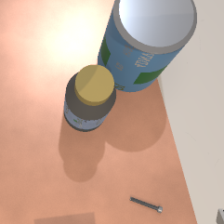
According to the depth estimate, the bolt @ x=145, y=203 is 39.2cm from the camera.
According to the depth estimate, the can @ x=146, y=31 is 30.1cm from the camera.
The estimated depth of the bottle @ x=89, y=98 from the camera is 30.4cm.
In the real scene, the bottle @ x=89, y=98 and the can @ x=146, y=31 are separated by 6.6cm, point to point.
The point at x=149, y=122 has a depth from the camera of 41.4cm.
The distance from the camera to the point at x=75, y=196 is 38.9cm.
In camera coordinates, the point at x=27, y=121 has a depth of 39.7cm.
